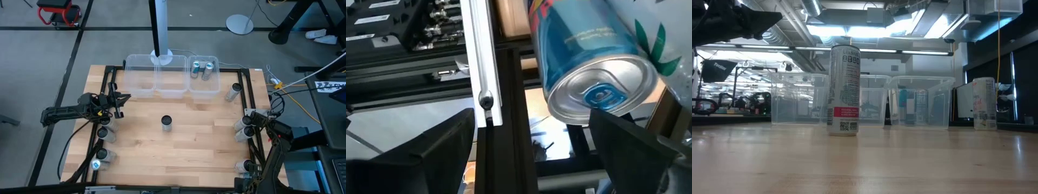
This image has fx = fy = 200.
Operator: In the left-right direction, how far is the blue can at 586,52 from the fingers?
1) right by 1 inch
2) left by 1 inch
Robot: 1) right by 1 inch
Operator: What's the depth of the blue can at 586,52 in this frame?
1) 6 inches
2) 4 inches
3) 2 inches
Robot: 2) 4 inches
